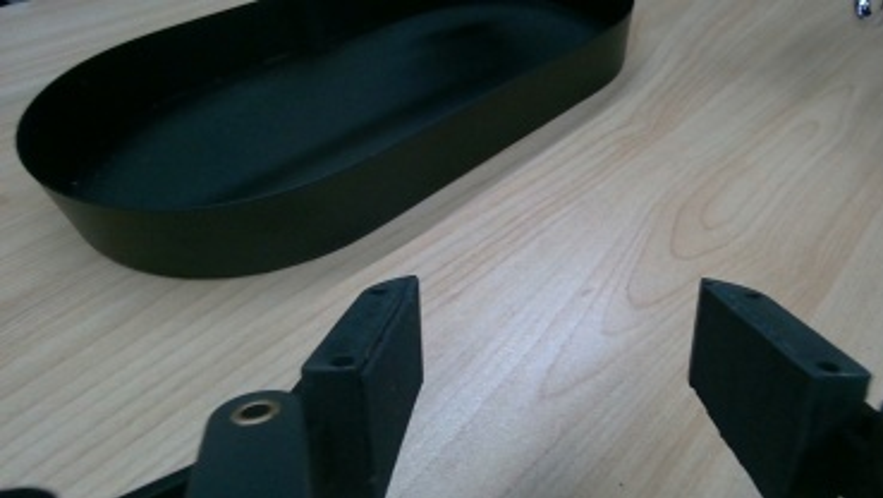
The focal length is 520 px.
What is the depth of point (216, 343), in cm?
16.0
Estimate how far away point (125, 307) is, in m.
0.170
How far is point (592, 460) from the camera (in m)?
0.135
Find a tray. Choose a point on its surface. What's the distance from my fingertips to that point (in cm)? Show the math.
Where the fingertips would meet: at (551, 322), depth ~ 11.4 cm
Tray: at (238, 226), depth ~ 16.4 cm
Forward = object depth - fingertip depth = 16.4 - 11.4 = 5.0 cm
Right of the fingertips ~ -9.5 cm
Down from the fingertips ~ -2.7 cm
Total distance = sqrt(forward**2 + right**2 + down**2) = sqrt(5.0**2 + (-9.5)**2 + (-2.7)**2) = 11.1 cm
